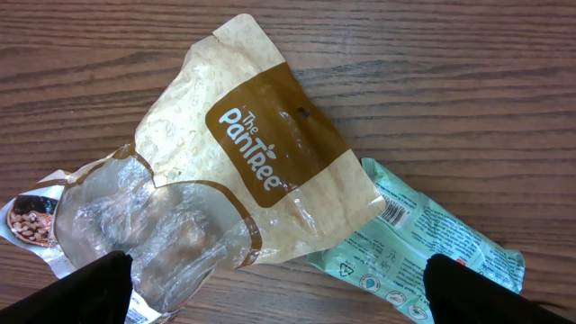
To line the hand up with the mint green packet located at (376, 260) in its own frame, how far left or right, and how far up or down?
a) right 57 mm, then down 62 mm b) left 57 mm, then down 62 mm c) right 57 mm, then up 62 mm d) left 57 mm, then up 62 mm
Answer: a) right 57 mm, then down 62 mm
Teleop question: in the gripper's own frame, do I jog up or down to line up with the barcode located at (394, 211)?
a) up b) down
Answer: b) down
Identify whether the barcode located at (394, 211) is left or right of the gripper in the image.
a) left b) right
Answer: b) right
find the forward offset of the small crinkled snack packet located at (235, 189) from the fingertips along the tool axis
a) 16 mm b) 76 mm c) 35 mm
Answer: b) 76 mm
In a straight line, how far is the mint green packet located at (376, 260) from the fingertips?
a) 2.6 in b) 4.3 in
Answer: b) 4.3 in
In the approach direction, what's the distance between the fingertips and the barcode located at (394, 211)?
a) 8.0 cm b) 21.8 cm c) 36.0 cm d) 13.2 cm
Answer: a) 8.0 cm
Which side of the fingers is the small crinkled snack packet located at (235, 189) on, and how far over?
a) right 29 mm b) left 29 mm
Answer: b) left 29 mm
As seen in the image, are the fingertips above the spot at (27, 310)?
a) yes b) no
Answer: a) yes
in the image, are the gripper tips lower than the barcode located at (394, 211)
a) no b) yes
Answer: b) yes
